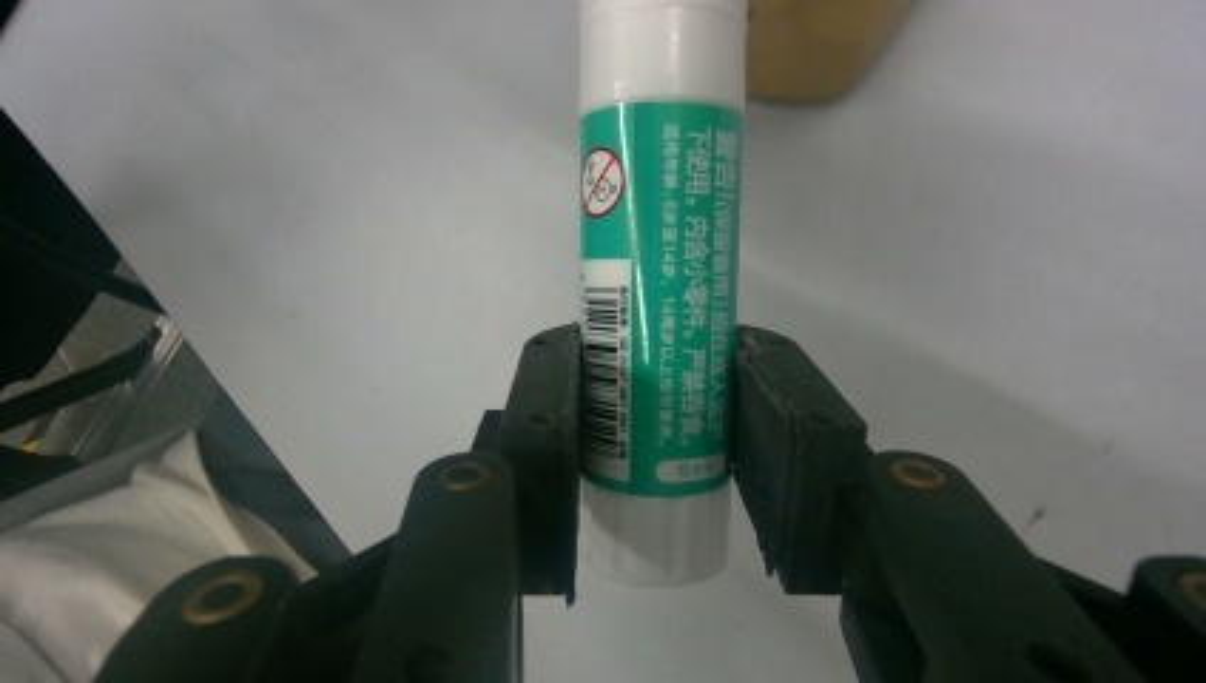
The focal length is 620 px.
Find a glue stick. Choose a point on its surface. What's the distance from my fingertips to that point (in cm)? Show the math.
Where the fingertips would meet: pixel (650, 376), depth ≈ 11.2 cm
Glue stick: pixel (664, 46), depth ≈ 7.5 cm
Forward = object depth - fingertip depth = 7.5 - 11.2 = -3.7 cm
Right of the fingertips ≈ -0.1 cm
Down from the fingertips ≈ -4.2 cm
Distance = √(forward² + right² + down²) = √((-3.7)² + (-0.1)² + (-4.2)²) = 5.6 cm
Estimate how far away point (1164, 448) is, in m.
0.112
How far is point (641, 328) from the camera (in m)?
0.080
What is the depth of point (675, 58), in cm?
7.5
